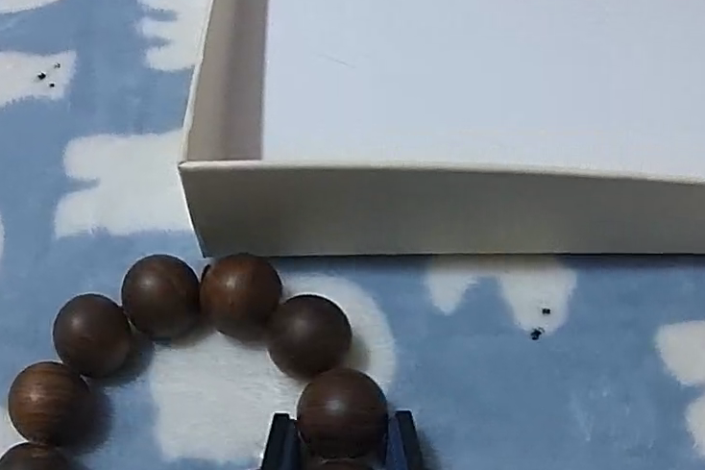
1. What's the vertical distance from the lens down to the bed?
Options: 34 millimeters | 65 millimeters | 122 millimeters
122 millimeters
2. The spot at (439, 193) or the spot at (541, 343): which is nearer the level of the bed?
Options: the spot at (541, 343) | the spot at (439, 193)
the spot at (541, 343)
